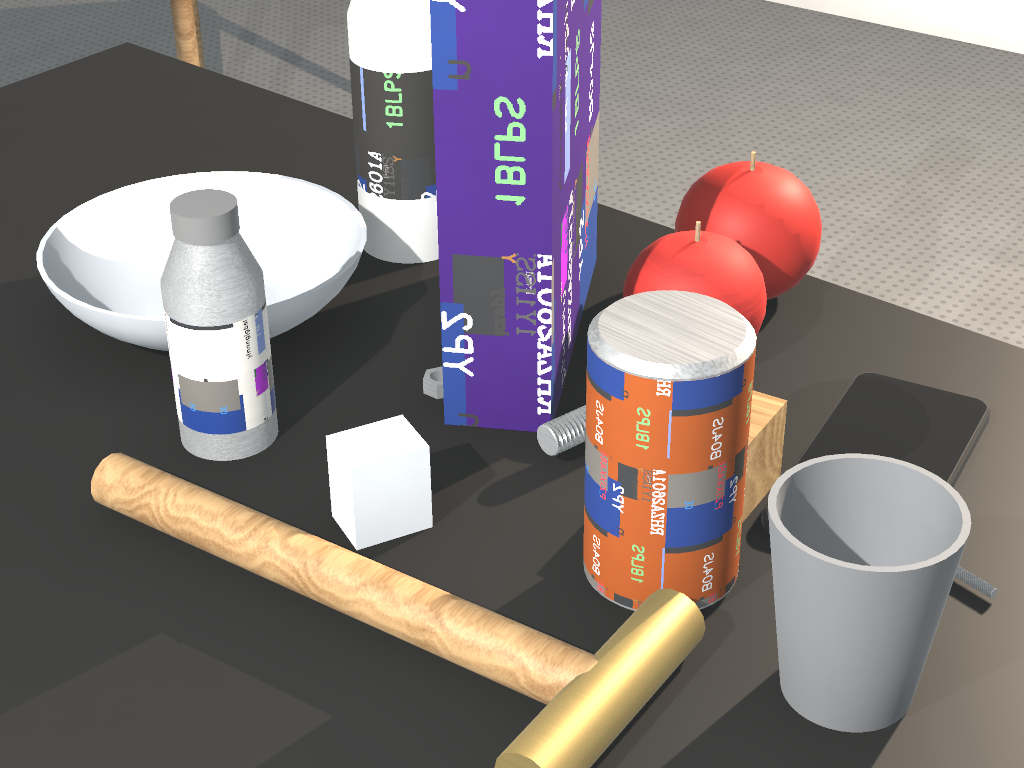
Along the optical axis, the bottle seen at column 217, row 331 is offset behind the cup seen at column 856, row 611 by sixteen centimetres.
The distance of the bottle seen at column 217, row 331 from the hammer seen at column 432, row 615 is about eighteen centimetres.
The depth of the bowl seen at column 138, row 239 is ninety-six centimetres.
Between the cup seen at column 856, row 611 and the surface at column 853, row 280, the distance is one hundred seventy-seven centimetres.
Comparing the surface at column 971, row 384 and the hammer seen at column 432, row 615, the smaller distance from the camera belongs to the hammer seen at column 432, row 615.
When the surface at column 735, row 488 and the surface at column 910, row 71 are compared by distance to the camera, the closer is the surface at column 735, row 488.
